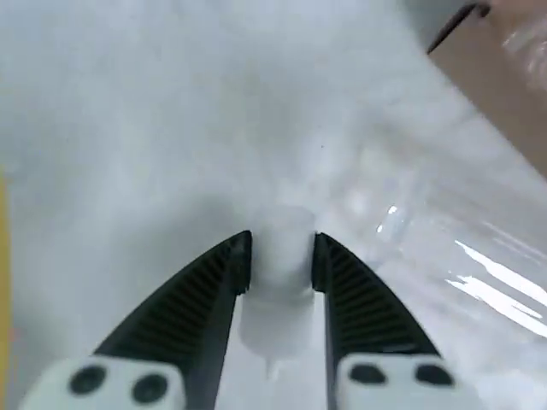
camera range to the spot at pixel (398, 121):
0.16 metres
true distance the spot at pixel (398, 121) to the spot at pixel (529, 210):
0.07 metres
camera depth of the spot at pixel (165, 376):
0.07 metres
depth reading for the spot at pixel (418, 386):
0.07 metres
